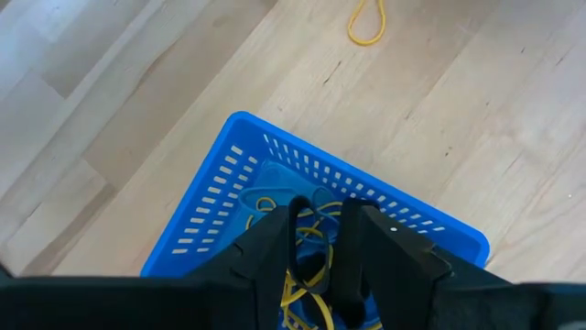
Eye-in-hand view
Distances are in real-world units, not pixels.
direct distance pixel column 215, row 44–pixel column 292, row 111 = 3 in.
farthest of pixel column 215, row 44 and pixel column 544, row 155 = Pixel column 215, row 44.
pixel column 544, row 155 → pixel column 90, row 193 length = 13 in.
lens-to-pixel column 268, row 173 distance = 9 in.
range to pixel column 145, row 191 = 9 in.
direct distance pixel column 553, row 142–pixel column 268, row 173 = 8 in.
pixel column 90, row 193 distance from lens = 9 in.
